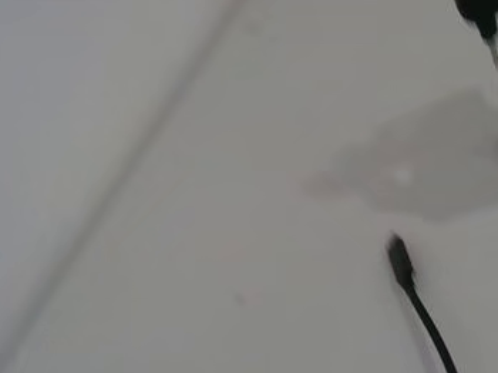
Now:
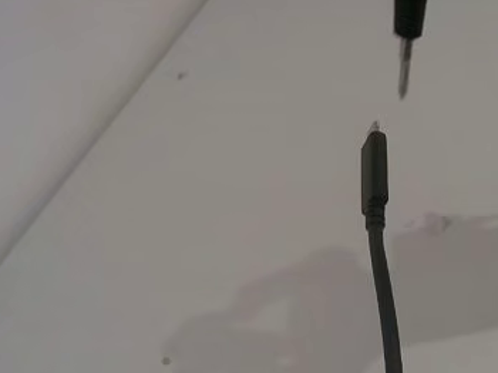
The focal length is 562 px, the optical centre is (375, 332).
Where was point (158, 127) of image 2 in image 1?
[231, 88]
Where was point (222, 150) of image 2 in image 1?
[290, 103]
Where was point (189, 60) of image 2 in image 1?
[259, 21]
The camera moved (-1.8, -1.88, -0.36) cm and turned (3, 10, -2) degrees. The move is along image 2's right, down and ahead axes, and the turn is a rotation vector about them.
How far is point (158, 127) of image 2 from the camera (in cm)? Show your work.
Match in image 1: (231, 88)
Lens distortion: small
With the camera's turn undone = (231, 88) rotated by (-3, -10, 2) degrees = (134, 102)
Parallax in y = 102 - 127 = -25 px
Pixels from centre = 102 - 332 = -230 px
Depth = (focal length * move down - pixels from centre * move ahead) / parallax = (562 * (-1.88) - (-230) * (-0.36)) / (-25) = (-1056.56 - 82.8) / (-25) = -1139.36 / (-25) = 45.6 cm
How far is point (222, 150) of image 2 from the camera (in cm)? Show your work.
Match in image 1: (290, 103)
Lens distortion: small
With the camera's turn undone = (290, 103) rotated by (-3, -10, 2) degrees = (197, 123)
Parallax in y = 123 - 150 = -27 px
Pixels from centre = 123 - 332 = -209 px
Depth = (focal length * move down - pixels from centre * move ahead) / parallax = (562 * (-1.88) - (-209) * (-0.36)) / (-27) = (-1056.56 - 75.24) / (-27) = -1131.8 / (-27) = 41.9 cm
